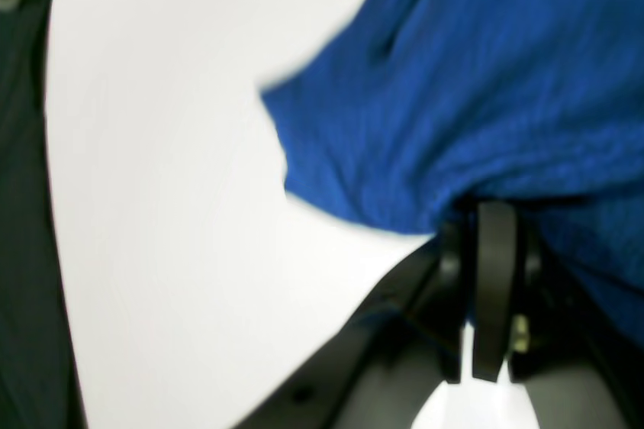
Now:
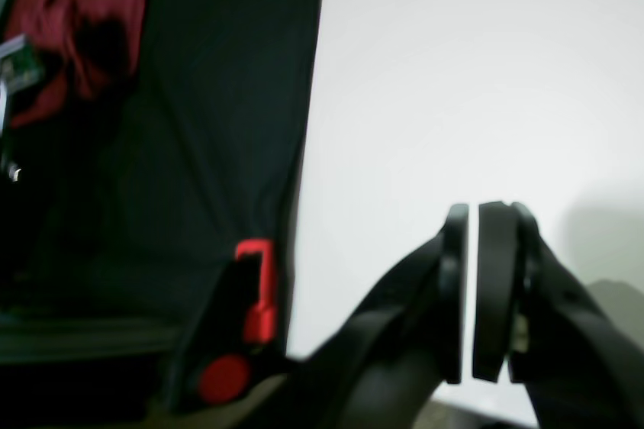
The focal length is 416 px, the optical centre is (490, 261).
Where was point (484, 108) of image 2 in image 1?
[207, 300]
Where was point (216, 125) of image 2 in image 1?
[12, 372]
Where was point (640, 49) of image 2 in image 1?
[294, 222]
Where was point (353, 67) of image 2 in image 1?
[102, 286]
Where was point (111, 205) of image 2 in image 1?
out of view
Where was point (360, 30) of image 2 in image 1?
[97, 250]
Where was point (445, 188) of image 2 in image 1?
[202, 383]
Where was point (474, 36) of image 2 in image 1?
[179, 236]
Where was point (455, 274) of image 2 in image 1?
on the gripper
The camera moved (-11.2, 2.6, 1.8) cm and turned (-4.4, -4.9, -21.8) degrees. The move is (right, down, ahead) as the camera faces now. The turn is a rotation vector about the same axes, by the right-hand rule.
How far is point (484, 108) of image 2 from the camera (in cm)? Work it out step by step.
In image 1: (207, 300)
Lens distortion: small
With the camera's turn undone = (207, 300) rotated by (4.4, 4.9, 21.8) degrees = (266, 171)
Shift in x = 266 - 484 = -218 px
Pixels from centre = 266 - 490 = -224 px
Depth = (focal length · move right - pixels from centre · move ahead) / shift = (416 · (-11.2) - (-224) · 1.8) / (-218) = (-4659.2 - (-403.2)) / (-218) = -4256 / (-218) = 19.5 cm
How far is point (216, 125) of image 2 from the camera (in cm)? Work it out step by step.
In image 1: (12, 372)
Lens distortion: too large to triangulate
Depth ≈ 28.3 cm
